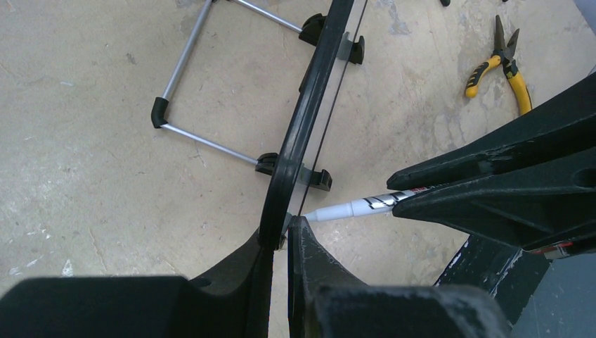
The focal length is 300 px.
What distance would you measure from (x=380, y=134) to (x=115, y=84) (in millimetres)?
263

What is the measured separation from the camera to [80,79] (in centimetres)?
24.8

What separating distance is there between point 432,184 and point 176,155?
20.8 centimetres

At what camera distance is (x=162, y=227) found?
0.829 ft

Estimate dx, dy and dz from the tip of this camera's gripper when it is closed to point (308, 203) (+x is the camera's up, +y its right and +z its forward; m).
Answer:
(-0.007, 0.013, 0.149)

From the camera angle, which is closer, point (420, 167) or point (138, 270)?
point (420, 167)

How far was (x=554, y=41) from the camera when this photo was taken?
469 millimetres

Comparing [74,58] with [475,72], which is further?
[475,72]

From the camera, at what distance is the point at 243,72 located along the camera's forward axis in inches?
11.63

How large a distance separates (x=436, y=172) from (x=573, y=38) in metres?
0.539

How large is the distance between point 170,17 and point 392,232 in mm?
308

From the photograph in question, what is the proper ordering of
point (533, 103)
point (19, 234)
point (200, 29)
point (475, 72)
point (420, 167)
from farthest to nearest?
point (533, 103) > point (475, 72) > point (200, 29) > point (19, 234) > point (420, 167)

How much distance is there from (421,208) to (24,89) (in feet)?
0.993

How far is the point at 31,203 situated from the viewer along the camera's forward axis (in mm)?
226

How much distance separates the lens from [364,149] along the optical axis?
12.92 inches

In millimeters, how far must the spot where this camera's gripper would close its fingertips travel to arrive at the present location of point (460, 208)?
90

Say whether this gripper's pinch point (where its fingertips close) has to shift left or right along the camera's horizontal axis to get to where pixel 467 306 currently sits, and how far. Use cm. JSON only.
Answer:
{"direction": "right", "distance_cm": 2.6}

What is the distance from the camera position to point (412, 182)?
0.168 meters

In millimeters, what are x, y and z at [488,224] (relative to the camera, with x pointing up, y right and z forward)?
(-30, 103, 167)

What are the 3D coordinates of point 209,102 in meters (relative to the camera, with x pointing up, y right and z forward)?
(0.064, -0.087, 0.280)

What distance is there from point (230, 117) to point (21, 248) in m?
0.188

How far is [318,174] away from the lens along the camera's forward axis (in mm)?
286

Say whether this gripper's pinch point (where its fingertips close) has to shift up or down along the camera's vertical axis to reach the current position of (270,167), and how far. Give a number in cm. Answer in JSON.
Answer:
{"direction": "up", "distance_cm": 2.8}

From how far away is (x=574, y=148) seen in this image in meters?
0.144

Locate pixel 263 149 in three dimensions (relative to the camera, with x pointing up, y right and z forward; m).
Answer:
(0.021, -0.037, 0.291)

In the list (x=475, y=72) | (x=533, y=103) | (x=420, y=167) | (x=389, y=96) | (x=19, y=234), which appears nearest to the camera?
(x=420, y=167)

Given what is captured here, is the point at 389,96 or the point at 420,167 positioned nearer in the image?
the point at 420,167
